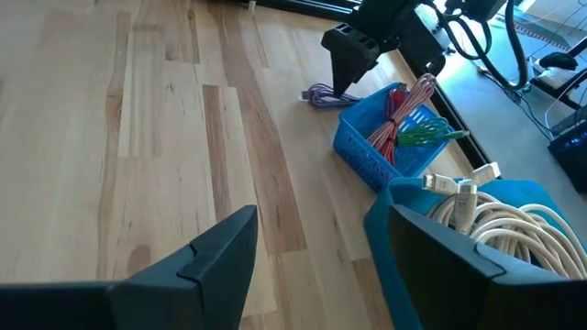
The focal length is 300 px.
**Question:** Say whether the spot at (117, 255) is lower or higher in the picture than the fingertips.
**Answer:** lower

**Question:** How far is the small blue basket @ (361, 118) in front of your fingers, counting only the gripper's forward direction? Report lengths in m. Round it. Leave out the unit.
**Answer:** 0.30

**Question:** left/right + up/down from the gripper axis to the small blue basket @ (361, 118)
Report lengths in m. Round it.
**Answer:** 0.07 right, 0.03 down

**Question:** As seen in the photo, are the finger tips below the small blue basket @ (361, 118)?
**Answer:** yes

